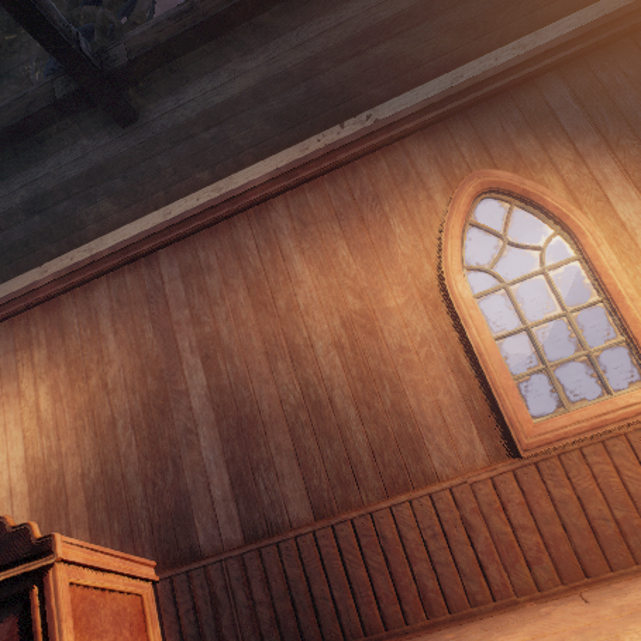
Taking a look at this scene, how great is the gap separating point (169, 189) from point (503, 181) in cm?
326

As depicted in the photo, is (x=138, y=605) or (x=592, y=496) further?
(x=592, y=496)

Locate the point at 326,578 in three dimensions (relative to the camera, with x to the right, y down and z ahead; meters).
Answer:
(0.04, 1.92, 3.27)

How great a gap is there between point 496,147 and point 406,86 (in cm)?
111

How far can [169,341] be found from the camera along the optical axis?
13.9 feet

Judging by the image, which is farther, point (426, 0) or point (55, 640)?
point (426, 0)

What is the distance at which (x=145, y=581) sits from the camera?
6.72 ft

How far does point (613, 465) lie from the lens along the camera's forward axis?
120 inches

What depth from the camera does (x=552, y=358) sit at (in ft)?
153

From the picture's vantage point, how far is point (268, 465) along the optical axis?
366 centimetres

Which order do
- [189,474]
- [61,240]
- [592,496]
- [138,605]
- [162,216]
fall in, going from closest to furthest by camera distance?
[138,605] < [592,496] < [189,474] < [162,216] < [61,240]

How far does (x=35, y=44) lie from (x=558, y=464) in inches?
296

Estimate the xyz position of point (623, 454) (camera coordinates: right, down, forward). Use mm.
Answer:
(2046, 911, 3045)

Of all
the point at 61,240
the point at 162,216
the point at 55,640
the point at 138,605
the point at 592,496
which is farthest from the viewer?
the point at 61,240

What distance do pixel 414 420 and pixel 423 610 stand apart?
1307 mm

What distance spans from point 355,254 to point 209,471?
2258 millimetres

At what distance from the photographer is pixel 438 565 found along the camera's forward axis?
3118 mm

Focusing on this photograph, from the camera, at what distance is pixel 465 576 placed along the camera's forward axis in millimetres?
3060

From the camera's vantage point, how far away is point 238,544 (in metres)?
3.54

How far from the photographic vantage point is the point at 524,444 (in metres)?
3.17

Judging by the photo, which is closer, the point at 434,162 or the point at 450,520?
the point at 450,520

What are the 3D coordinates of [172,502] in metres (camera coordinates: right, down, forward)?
(-1.27, 1.56, 3.77)

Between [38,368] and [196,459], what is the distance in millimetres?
2051
